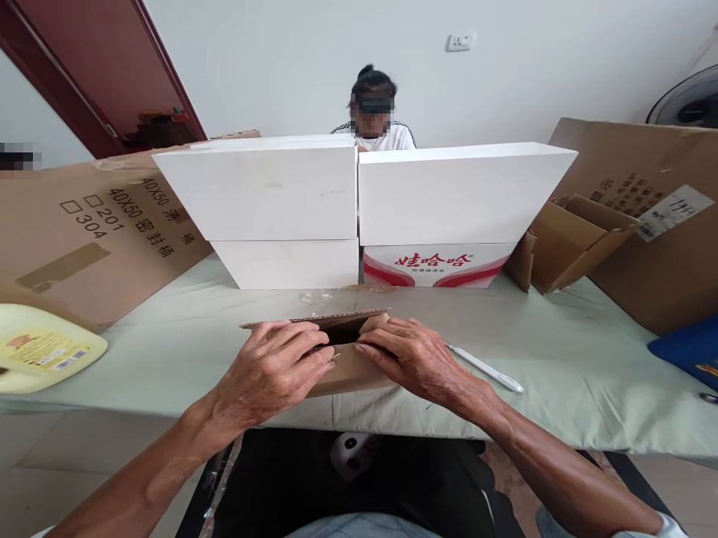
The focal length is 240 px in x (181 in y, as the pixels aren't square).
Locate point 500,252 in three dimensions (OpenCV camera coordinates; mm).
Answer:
(317, -47, 565)

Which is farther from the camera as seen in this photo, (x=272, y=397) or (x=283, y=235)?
(x=283, y=235)

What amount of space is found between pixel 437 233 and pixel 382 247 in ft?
0.412

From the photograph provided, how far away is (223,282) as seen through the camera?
690 millimetres

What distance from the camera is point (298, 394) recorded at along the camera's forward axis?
23.1 cm

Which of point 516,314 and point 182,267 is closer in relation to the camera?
point 516,314

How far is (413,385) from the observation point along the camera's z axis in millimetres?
249

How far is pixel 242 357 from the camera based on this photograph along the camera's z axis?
8.85 inches

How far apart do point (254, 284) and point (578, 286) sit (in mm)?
875

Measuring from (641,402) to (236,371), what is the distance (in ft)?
2.143

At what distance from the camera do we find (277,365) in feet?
0.681

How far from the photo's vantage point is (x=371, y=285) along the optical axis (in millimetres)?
665

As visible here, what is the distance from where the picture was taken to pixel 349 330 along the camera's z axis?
0.382 meters

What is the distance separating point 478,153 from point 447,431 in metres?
0.604

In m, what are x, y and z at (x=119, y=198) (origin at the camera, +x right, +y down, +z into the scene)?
(-0.575, -0.223, 0.520)

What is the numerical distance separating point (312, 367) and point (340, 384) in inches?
4.46

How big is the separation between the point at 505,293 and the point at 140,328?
944mm

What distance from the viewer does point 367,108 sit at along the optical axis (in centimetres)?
99.3

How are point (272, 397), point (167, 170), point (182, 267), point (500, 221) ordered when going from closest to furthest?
point (272, 397)
point (167, 170)
point (500, 221)
point (182, 267)

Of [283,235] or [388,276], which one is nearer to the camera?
[283,235]

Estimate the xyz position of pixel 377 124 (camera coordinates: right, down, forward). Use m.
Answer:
(0.076, -0.823, 1.039)

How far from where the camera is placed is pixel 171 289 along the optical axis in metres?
0.652

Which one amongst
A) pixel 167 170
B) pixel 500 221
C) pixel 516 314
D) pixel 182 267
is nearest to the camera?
pixel 167 170
